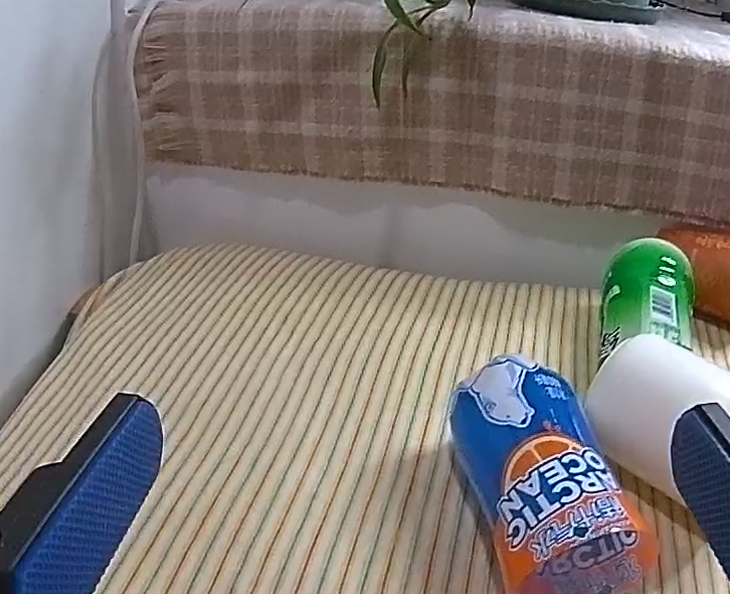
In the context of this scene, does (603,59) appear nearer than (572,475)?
No

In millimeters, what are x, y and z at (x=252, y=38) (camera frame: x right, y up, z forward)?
(-87, 191, 431)

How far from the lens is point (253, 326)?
0.42m

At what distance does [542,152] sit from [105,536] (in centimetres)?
40.9

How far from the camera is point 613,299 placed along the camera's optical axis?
0.38m

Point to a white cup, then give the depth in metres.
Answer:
(660, 390), 0.274 metres

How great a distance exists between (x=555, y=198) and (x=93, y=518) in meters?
0.42

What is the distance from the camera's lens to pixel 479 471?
0.882 ft

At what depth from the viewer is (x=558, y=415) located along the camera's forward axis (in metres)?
0.27

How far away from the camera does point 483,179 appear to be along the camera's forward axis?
0.46m

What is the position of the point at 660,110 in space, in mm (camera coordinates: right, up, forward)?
(212, 131, 396)

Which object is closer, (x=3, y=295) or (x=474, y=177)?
(x=3, y=295)

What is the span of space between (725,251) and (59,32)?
1.682 feet

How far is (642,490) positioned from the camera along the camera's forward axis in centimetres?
29.7

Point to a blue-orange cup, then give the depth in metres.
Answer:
[550,489], 0.231 metres

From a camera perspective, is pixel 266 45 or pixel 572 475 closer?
pixel 572 475

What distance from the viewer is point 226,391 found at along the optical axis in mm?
368

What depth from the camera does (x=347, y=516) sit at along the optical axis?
0.956 ft

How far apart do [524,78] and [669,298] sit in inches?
7.23
